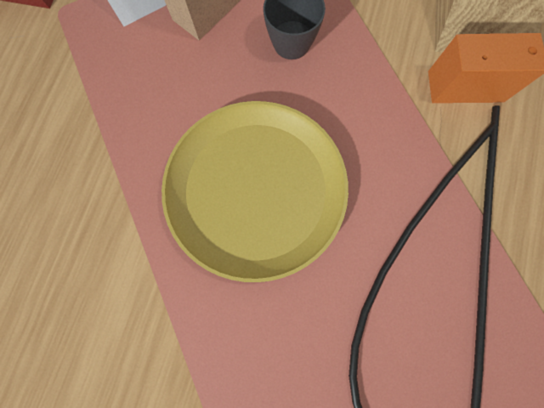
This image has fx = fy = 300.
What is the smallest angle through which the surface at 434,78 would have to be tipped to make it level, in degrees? 90°
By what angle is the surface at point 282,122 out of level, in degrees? 34°
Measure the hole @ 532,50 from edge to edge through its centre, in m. 0.007 metres
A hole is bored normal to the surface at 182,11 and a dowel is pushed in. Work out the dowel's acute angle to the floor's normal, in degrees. 90°
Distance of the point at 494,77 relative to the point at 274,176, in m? 0.194 metres
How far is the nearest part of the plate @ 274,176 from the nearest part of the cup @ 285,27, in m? 0.051 metres
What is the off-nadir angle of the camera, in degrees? 12°
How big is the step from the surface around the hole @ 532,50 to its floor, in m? 0.003 metres
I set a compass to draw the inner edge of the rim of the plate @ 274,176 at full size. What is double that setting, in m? 0.149 metres
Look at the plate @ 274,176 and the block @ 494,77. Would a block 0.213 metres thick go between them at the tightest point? Nope
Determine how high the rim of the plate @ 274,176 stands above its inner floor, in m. 0.012 metres
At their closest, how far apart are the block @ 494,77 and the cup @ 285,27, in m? 0.107 metres
